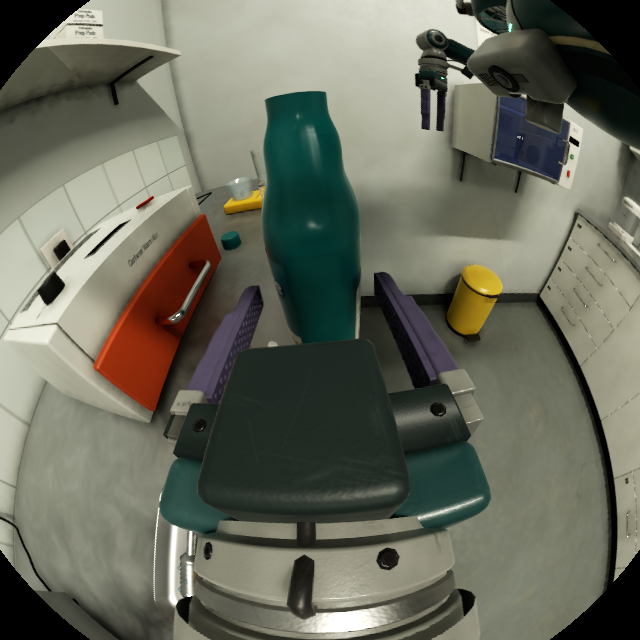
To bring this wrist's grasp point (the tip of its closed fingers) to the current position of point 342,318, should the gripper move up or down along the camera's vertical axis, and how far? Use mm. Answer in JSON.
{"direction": "down", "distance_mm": 21}

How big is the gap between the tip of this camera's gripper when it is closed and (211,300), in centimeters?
23.8

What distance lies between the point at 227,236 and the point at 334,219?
39.6 cm

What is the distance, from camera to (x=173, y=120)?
593 millimetres

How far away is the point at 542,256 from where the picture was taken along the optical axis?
1.059 m

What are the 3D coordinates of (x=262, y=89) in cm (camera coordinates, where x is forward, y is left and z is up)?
(59.0, 22.3, 89.3)

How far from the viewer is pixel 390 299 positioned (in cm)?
12.7

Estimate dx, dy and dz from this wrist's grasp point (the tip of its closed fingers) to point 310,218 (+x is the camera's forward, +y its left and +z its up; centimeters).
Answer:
(-6.3, 0.2, 2.5)

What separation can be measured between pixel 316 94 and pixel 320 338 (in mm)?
151

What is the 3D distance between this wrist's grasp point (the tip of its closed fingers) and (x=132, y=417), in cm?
25.0

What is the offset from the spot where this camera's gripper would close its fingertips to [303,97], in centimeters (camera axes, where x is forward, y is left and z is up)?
(-8.8, 0.6, 8.6)

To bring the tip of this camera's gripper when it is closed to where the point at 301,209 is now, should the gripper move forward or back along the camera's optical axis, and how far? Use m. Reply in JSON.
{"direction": "back", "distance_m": 0.064}

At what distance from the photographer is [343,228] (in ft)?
0.362

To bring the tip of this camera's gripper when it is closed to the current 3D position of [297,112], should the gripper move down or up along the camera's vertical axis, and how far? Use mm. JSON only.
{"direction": "up", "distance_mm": 80}

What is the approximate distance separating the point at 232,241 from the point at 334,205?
0.382 m

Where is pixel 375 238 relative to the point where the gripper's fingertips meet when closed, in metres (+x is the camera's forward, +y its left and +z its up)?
(0.955, -0.280, 0.387)

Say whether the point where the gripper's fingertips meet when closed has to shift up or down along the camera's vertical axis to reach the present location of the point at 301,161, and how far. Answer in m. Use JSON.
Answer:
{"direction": "up", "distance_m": 0.053}

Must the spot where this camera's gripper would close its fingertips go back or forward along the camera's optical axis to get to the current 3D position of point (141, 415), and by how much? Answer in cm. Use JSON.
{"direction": "forward", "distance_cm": 2.1}

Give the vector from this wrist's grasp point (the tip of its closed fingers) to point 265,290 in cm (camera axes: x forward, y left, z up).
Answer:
(17.3, 7.8, 2.1)

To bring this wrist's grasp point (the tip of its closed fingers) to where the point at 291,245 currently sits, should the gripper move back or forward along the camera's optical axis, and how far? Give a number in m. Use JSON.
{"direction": "back", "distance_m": 0.055}
